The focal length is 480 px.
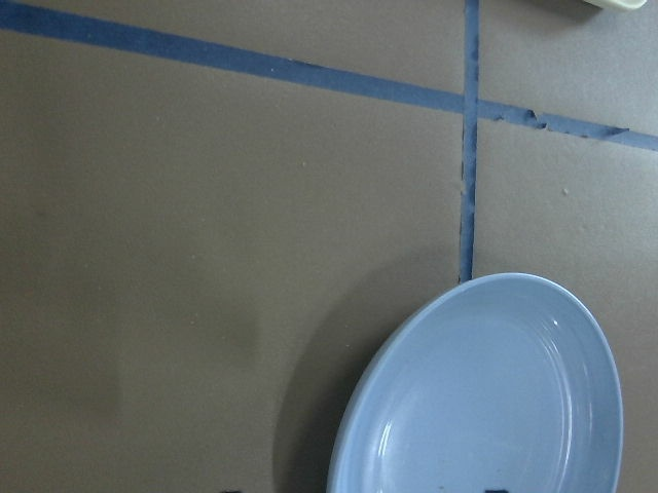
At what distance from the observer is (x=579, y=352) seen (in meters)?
0.273

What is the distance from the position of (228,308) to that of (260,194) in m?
0.050

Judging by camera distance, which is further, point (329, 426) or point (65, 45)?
point (329, 426)

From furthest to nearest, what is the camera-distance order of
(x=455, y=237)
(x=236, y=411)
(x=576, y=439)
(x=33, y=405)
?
(x=576, y=439) → (x=455, y=237) → (x=236, y=411) → (x=33, y=405)

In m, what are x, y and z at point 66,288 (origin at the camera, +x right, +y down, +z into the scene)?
(-0.094, 0.014, 0.171)

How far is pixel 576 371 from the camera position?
10.91 inches

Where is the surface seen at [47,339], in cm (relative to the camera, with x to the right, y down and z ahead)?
(-10.0, 3.2, 16.9)

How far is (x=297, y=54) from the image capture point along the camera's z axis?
0.682ft

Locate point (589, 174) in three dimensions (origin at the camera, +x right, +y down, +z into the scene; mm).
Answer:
(163, -47, 297)

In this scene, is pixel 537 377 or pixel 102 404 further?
pixel 537 377

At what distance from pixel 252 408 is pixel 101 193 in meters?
0.106

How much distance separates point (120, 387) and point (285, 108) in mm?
131

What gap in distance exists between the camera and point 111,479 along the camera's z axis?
17.9 centimetres

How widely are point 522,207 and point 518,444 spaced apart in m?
0.133

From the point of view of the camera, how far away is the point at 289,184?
0.683ft

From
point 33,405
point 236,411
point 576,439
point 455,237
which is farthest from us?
point 576,439

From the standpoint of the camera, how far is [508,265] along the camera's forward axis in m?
0.269

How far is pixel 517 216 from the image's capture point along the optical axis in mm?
271

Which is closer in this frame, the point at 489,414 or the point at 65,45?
the point at 65,45

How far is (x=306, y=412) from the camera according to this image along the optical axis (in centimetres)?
21.5

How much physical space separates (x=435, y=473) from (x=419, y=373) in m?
0.053

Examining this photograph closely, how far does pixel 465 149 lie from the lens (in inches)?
9.91
